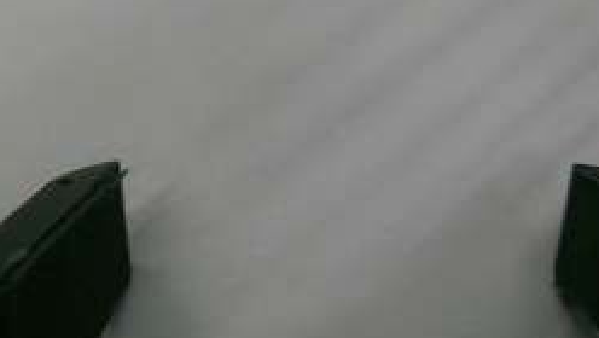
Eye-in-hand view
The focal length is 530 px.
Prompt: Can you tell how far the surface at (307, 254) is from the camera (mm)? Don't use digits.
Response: One hundred four millimetres

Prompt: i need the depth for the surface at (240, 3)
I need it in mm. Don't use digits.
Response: One hundred twenty-seven millimetres

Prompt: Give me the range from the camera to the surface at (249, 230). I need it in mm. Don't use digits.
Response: One hundred five millimetres

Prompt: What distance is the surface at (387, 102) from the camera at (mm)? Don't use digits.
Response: One hundred seventeen millimetres

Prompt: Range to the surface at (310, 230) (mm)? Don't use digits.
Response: One hundred six millimetres

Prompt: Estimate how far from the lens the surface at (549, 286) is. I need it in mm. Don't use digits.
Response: One hundred two millimetres

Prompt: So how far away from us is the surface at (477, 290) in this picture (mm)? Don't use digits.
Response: One hundred one millimetres

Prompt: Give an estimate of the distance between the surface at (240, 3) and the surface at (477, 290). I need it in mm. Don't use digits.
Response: Eighty-four millimetres

